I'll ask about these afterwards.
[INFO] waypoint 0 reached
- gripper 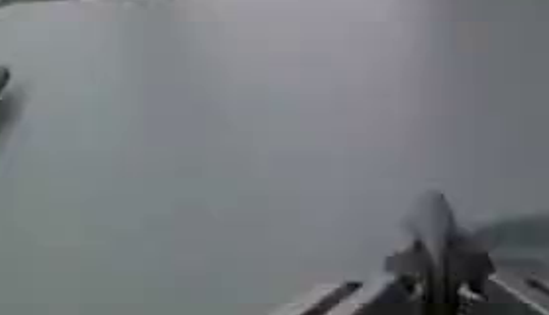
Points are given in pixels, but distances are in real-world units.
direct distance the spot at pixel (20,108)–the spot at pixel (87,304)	16 cm
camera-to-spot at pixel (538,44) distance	34 cm
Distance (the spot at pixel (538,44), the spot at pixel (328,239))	18 cm
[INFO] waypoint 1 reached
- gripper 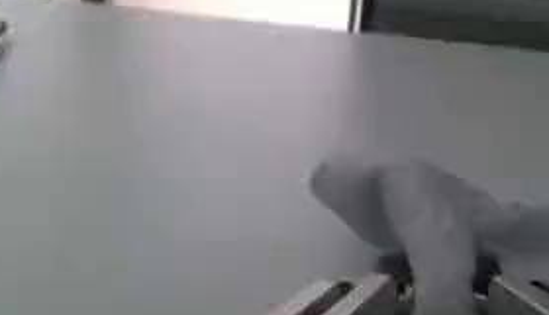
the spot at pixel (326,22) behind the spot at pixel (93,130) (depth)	133 cm
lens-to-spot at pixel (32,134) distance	38 cm
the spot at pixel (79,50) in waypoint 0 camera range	41 cm
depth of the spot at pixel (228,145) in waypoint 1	38 cm
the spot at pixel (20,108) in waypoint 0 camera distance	37 cm
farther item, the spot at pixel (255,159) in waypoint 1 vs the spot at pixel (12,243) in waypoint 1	the spot at pixel (255,159) in waypoint 1
